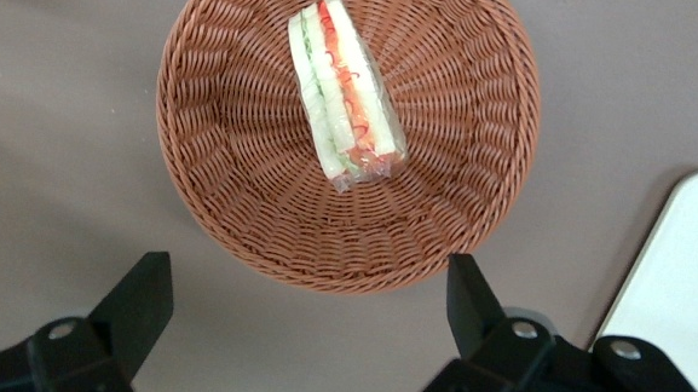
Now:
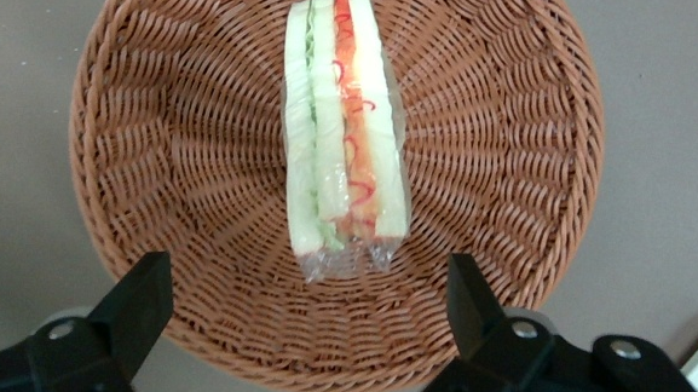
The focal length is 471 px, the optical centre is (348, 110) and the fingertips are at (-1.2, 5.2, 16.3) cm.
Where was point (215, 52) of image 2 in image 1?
[244, 67]
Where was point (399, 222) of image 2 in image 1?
[390, 143]
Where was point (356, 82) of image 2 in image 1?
[343, 62]
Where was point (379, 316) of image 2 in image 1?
[411, 229]
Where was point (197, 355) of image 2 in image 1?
[286, 281]
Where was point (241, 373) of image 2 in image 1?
[320, 287]
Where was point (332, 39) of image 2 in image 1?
[321, 36]
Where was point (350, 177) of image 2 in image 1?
[352, 124]
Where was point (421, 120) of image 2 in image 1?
[403, 77]
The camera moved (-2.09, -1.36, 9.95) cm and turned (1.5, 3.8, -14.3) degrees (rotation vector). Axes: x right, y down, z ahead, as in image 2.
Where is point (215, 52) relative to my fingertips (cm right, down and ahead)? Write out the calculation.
In image 1: (244, 67)
Lens distortion: small
Corrected for the turn = (244, 67) rotated by (-1.5, -3.8, 14.3) degrees = (224, 50)
Disparity in x = 224 - 215 = 9 px, too small to triangulate
Depth ≈ 29.0 cm
Right of the camera = (x - centre x) * depth / focal length = (215 - 348) * 29.0 / 471 = -8.2 cm
Down from the camera = (y - centre y) * depth / focal length = (52 - 110) * 29.0 / 471 = -3.6 cm
From the fingertips = (right, down, depth) - fingertips = (-8.2, -3.6, 29.0) - (-1.2, 5.2, 16.3) = (-7.0, -8.8, 12.7) cm
Between the fingers? no
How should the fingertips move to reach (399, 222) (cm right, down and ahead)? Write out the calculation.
In image 1: (390, 143)
Lens distortion: small
Corrected for the turn = (390, 143) rotated by (-1.5, -3.8, 14.3) degrees = (348, 161)
Disparity in y = 161 - 222 = -61 px
Pixels from centre = 161 - 110 = 51 px
Depth = (focal length * move down - pixels from centre * move ahead) / disparity = (471 * (-1.36) - 51 * 9.95) / (-61) = (-640.56 - 507.45) / (-61) = -1148.01 / (-61) = 18.8 cm
Right of the camera = (x - centre x) * depth / focal length = (399 - 348) * 18.8 / 471 = 2.0 cm
Down from the camera = (y - centre y) * depth / focal length = (222 - 110) * 18.8 / 471 = 4.5 cm
From the fingertips = (right, down, depth) - fingertips = (2.0, 4.5, 18.8) - (-1.2, 5.2, 16.3) = (3.2, -0.7, 2.5) cm
Between the fingers? no
